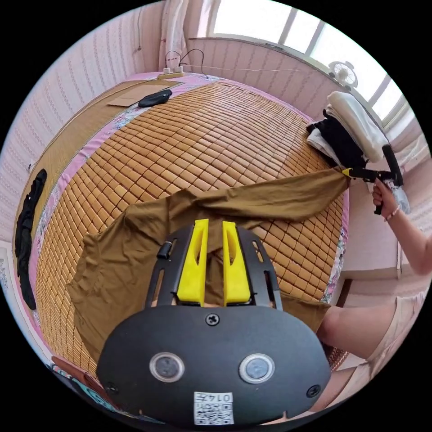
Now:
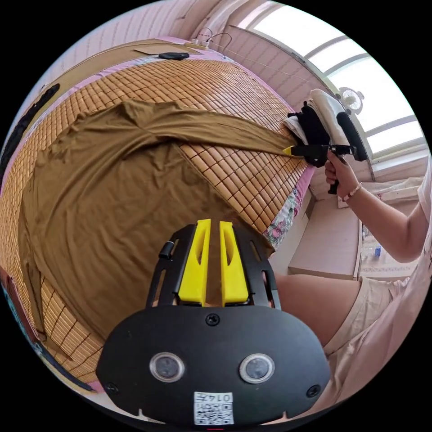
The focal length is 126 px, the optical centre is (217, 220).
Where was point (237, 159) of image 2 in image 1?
[289, 242]
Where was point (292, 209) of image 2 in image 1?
[342, 254]
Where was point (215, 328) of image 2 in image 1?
on the gripper
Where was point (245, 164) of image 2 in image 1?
[298, 242]
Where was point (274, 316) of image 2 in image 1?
on the gripper
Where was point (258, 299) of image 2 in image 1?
on the gripper
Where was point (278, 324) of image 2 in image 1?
on the gripper
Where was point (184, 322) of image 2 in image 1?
on the gripper
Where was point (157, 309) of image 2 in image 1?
on the gripper
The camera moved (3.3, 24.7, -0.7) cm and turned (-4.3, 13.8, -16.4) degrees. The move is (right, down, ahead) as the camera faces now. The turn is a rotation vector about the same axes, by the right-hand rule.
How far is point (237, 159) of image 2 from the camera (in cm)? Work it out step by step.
Same point in image 1: (289, 242)
Lens distortion: too large to triangulate
Estimated depth ≈ 33.4 cm
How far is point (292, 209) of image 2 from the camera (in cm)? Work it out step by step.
Same point in image 1: (342, 254)
Lens distortion: too large to triangulate
Estimated depth ≈ 42.2 cm
